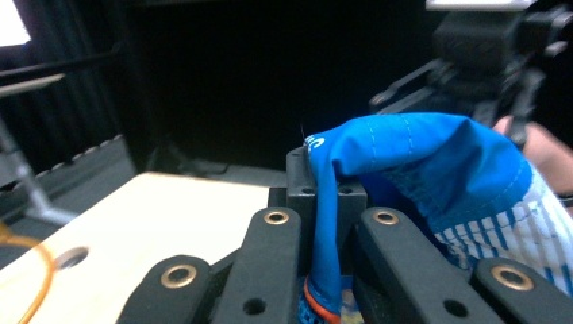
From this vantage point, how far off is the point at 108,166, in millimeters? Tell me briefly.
The camera is separated from the point at 108,166 by 2030 mm.

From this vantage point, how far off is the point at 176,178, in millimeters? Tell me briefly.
The camera is separated from the point at 176,178 by 643 mm.

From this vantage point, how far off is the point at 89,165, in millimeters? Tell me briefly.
The camera is separated from the point at 89,165 by 2068 mm.

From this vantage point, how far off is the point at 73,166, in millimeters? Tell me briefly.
The camera is separated from the point at 73,166 by 2072 mm.

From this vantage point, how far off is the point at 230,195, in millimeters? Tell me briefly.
The camera is separated from the point at 230,195 by 573 mm.

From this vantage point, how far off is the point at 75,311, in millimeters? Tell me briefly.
The camera is separated from the point at 75,311 by 366 mm.

